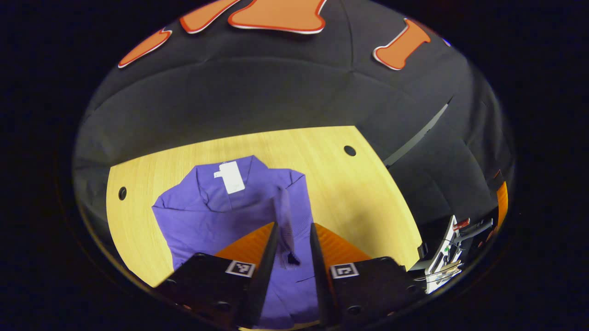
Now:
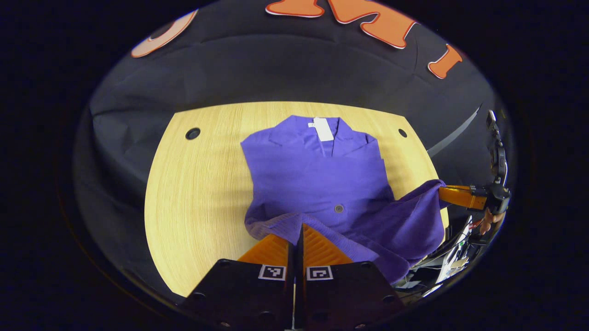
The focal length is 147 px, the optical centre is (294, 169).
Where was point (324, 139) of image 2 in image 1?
[232, 191]
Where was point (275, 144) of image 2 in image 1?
[177, 208]
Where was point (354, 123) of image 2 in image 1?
[277, 156]
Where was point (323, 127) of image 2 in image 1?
[232, 174]
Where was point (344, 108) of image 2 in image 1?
[267, 136]
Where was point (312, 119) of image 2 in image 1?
[218, 166]
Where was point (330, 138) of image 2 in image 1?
[240, 187]
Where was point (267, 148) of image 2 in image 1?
[172, 213]
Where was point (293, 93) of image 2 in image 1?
[196, 134]
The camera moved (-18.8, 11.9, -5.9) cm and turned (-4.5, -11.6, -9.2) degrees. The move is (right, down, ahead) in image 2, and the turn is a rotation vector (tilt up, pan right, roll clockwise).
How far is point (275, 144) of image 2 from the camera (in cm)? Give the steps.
In image 1: (177, 208)
Lens distortion: too large to triangulate
Estimated depth ≈ 40.4 cm
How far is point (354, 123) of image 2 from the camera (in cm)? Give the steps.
In image 1: (277, 156)
Lens distortion: too large to triangulate
Estimated depth ≈ 51.3 cm
